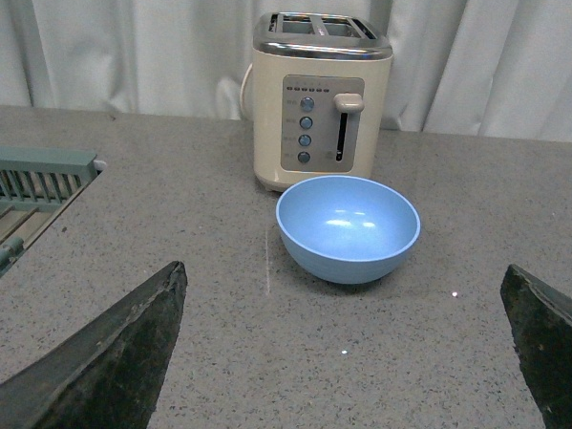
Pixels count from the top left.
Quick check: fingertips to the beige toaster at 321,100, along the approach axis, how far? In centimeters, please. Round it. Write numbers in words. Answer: Thirty-three centimetres
